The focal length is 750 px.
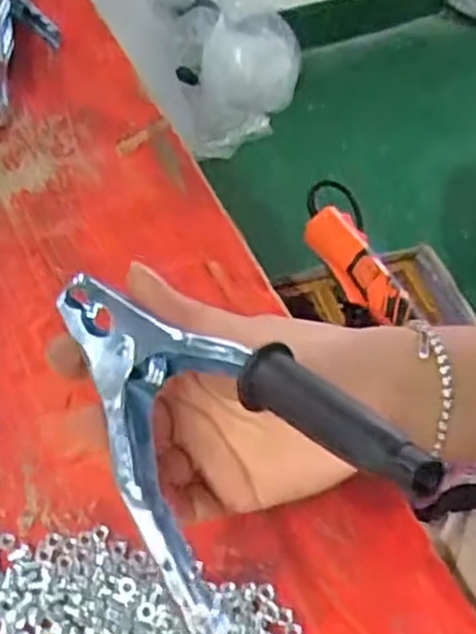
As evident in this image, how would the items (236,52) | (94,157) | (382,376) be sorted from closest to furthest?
(382,376), (94,157), (236,52)

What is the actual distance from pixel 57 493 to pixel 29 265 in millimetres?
154

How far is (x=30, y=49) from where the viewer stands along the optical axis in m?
0.592

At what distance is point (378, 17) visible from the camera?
1.989 meters

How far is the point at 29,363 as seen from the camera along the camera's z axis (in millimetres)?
413

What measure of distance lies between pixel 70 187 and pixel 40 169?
2.7 centimetres

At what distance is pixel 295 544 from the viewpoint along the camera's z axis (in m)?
0.370

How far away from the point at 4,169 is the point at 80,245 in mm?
85

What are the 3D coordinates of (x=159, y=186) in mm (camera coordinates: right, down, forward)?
(-53, -86, 502)

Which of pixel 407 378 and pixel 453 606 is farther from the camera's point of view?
pixel 453 606

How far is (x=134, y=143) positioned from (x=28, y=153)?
2.89 inches

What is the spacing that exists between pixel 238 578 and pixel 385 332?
13.7cm

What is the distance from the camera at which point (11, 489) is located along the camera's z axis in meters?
0.366

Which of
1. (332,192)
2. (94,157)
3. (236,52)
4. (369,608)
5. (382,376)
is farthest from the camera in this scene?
(236,52)

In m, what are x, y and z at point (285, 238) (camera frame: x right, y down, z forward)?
(0.101, -0.168, 1.676)

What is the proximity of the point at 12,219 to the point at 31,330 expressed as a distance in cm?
8.6

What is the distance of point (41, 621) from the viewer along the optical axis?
0.327m

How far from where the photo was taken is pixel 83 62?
587 mm

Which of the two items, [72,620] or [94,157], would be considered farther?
[94,157]

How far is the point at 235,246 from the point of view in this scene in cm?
47.8

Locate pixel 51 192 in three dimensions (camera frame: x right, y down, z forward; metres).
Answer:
(-0.124, -0.082, 0.494)

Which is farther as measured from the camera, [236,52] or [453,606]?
[236,52]

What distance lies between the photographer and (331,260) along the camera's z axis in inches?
31.41
